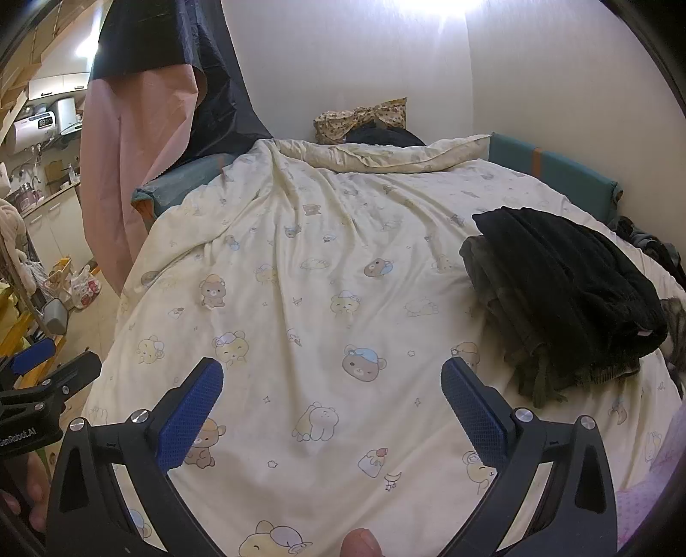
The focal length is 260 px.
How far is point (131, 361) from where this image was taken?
319mm

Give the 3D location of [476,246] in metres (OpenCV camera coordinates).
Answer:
(0.211, -0.057, 0.342)

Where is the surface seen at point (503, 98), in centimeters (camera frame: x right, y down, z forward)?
(102.7, -111.7, 101.9)

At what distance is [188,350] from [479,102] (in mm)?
1992

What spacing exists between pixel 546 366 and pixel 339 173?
42.10 inches

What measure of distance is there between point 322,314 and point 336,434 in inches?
7.40

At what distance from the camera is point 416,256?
0.497 metres

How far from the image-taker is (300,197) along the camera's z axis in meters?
0.773

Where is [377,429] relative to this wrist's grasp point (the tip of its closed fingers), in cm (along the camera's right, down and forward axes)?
(4.6, 11.5, 11.4)

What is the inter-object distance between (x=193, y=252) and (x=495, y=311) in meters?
0.613

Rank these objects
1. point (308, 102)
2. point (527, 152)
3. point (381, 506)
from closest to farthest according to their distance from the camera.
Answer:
point (381, 506) → point (527, 152) → point (308, 102)

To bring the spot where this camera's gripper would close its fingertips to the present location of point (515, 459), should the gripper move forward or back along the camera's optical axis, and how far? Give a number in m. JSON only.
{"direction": "back", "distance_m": 0.084}

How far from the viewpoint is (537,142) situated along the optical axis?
0.911m

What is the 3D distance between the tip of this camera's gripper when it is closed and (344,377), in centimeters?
19.1

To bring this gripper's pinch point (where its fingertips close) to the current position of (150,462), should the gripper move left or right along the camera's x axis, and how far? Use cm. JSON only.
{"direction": "left", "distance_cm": 4.8}

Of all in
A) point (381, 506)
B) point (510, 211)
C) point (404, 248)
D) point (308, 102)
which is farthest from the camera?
point (308, 102)

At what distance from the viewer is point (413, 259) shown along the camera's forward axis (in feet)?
1.600

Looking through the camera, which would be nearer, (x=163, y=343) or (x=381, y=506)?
(x=381, y=506)

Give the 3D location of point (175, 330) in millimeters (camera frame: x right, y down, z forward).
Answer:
(-260, 74, 379)

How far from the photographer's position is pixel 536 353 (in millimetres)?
221

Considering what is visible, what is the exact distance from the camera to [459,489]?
0.553 feet

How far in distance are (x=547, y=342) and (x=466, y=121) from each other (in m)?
1.806

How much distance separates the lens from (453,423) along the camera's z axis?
23.0 centimetres

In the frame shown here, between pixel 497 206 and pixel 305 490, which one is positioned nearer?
pixel 305 490

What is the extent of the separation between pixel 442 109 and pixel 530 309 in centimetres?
170.2

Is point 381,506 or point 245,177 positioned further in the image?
point 245,177

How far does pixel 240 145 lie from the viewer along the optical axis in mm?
993
